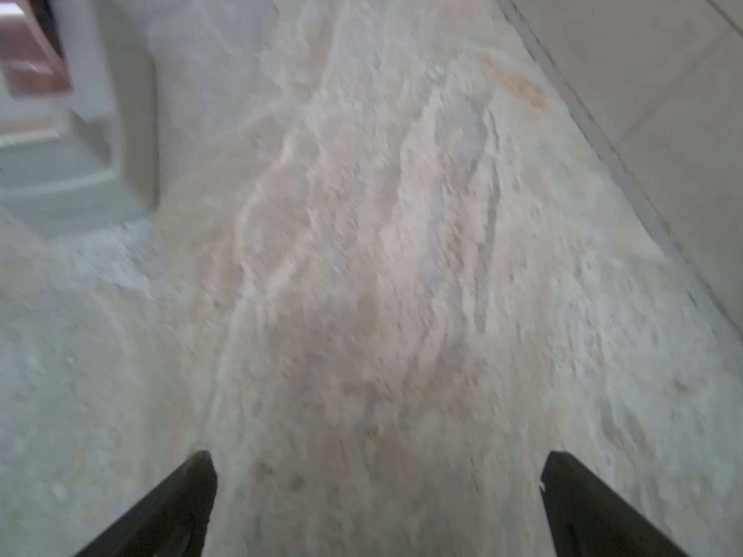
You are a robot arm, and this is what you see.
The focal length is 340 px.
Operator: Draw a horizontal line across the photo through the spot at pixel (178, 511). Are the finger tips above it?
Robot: Yes
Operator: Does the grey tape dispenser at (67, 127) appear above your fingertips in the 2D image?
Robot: Yes
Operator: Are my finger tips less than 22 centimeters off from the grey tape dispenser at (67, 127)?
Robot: Yes
